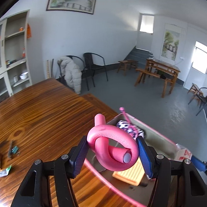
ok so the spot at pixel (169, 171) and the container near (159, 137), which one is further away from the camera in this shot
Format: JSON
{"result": "container near (159, 137)"}
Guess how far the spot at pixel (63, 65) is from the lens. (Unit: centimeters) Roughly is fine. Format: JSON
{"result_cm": 164}
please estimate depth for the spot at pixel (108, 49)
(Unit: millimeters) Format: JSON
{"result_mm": 2731}
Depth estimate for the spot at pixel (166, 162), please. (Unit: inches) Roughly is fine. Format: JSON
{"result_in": 2}
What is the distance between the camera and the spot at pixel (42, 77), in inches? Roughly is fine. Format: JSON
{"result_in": 66}
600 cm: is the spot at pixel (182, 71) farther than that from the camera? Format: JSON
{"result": false}
